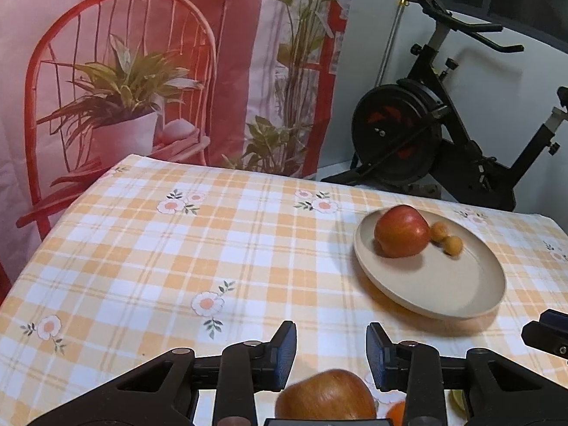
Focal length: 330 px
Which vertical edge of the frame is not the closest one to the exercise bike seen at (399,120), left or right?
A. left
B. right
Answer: A
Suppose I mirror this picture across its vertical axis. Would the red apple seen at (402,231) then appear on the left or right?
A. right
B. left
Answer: B
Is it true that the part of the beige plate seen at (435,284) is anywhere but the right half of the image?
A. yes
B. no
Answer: B
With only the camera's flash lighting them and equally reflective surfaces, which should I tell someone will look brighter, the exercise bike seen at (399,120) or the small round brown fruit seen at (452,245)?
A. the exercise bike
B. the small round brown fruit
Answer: B
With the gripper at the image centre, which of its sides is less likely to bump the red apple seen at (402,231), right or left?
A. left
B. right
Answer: A
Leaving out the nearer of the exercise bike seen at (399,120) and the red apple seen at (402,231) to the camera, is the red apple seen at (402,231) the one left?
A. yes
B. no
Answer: B
